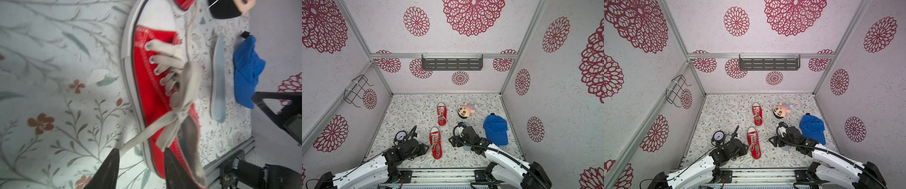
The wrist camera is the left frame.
Operator: How far forward must the end effector still travel before its fingertips come level with the insole seen at column 219, row 78?
Robot: 22.7 centimetres
Operator: teleop check: sideways distance from claw to the insole seen at column 219, row 78?
Robot: Right: 21.8 centimetres
